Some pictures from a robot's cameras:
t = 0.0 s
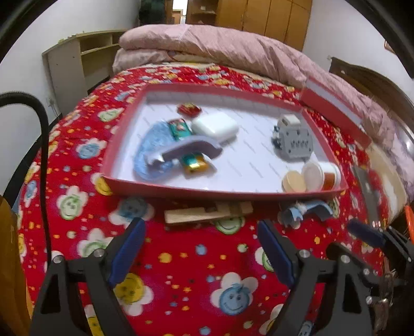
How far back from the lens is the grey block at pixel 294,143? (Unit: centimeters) 18.9 cm
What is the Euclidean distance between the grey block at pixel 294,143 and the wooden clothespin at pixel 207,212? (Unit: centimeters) 14.9 cm
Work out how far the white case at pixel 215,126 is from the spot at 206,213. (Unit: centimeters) 9.8 cm
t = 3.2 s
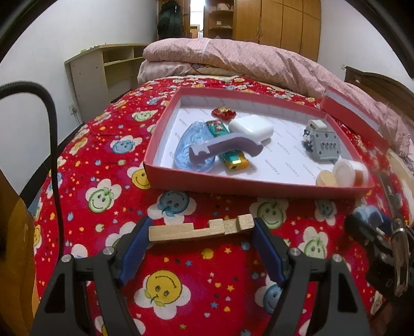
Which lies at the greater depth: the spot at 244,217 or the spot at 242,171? The spot at 242,171
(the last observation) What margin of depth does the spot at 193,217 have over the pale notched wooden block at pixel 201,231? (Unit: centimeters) 2.3 cm
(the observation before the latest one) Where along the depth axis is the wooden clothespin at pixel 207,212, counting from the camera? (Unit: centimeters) 12.9 cm
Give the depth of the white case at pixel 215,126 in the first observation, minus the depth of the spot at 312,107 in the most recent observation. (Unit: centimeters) -21.2 cm
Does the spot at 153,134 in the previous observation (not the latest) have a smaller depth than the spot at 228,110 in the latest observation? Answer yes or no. Yes
